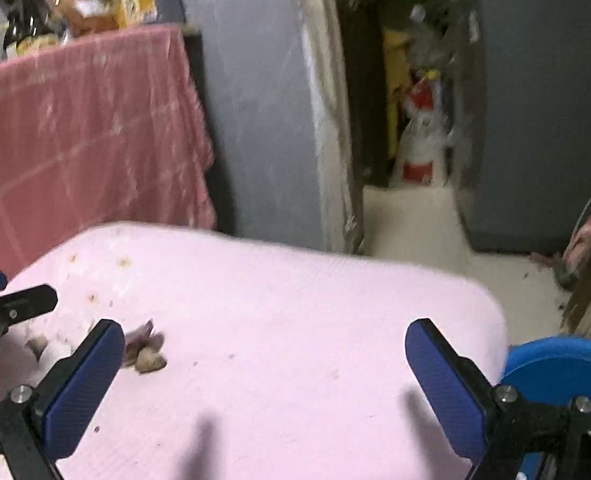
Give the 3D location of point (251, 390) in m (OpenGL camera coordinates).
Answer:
(-0.023, -0.084, -0.168)

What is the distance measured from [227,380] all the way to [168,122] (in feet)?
1.507

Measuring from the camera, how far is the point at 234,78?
1.873ft

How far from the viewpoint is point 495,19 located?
1.886ft

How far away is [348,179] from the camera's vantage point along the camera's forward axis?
65.4 centimetres

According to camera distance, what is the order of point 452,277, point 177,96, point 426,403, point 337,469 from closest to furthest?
1. point 337,469
2. point 426,403
3. point 452,277
4. point 177,96

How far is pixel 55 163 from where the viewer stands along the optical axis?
32.4 cm

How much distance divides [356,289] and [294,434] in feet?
0.380

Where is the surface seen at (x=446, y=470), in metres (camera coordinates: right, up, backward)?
(0.073, -0.105, -0.111)

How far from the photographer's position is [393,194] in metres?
1.401

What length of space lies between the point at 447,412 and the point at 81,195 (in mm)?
459

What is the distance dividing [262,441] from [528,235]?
1077mm

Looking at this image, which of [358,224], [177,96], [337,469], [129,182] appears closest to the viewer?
[337,469]

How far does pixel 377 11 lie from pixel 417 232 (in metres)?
0.954

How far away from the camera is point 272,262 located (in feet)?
0.888

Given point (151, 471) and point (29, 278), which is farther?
point (29, 278)

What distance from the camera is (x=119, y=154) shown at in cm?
41.8

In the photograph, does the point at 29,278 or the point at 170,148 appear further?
the point at 170,148

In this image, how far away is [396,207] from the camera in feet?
4.282

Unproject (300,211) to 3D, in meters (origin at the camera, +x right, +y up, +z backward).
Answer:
(0.012, 0.060, -0.703)

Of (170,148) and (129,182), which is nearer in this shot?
(129,182)

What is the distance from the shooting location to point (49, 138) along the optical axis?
0.307 m

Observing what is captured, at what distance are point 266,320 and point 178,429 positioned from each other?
9.3 centimetres
